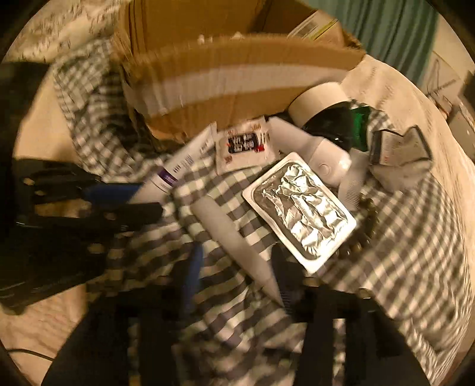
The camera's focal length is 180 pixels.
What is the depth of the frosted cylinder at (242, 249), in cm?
14.7
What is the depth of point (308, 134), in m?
0.173
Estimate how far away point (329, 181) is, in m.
0.160
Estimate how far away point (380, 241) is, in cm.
13.3
